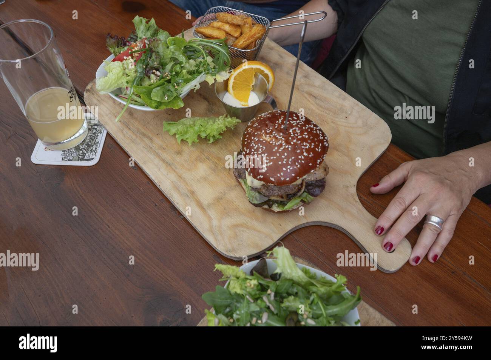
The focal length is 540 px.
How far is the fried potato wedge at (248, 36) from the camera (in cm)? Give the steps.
Edges: (236, 48), (264, 26)
Real size ≈ 5.6 cm
Size in the image = √((264 - 236)² + (48 - 26)²) = 36 px
Distance from the camera = focal length × real size / size in the image = 540 × 5.6 / 36 = 84.0 cm
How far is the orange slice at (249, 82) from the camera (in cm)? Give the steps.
Edges: (230, 94), (269, 66)
Real size ≈ 7.4 cm
Size in the image = √((269 - 230)² + (94 - 66)²) = 48 px
Distance from the camera = focal length × real size / size in the image = 540 × 7.4 / 48 = 83.2 cm
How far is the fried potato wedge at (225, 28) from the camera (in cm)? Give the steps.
Edges: (209, 24), (241, 34)
Real size ≈ 5.3 cm
Size in the image = √((241 - 209)² + (34 - 24)²) = 34 px
Distance from the camera = focal length × real size / size in the image = 540 × 5.3 / 34 = 84.2 cm
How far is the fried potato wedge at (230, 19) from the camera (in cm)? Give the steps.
Edges: (215, 16), (244, 21)
Real size ≈ 4.6 cm
Size in the image = √((244 - 215)² + (21 - 16)²) = 29 px
Distance from the camera = focal length × real size / size in the image = 540 × 4.6 / 29 = 85.7 cm
